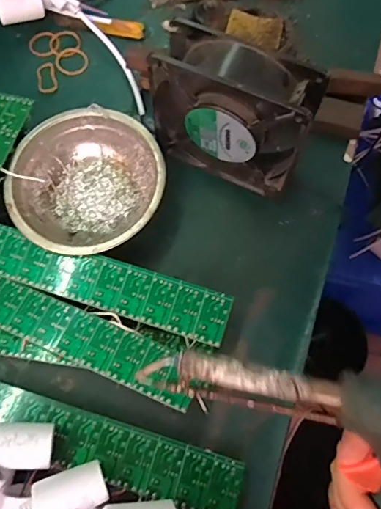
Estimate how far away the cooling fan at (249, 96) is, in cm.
34.7
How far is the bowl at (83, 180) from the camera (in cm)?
37.5
